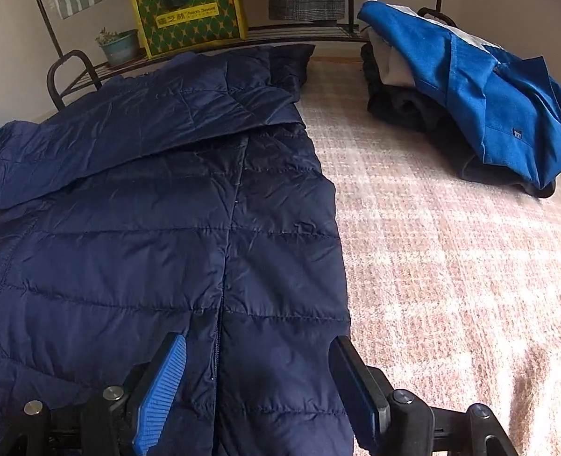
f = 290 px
farther object (pixel column 465, row 211 | pixel column 296, row 324) - Pixel column 465, row 211
Euclidean pixel column 221, row 97–pixel column 330, row 261 - 226 mm
pixel column 485, row 256 depth estimate - 192 mm
pixel column 165, row 118 z distance from camera - 285 mm
sensor-to-pixel column 221, row 97 distance - 296 mm
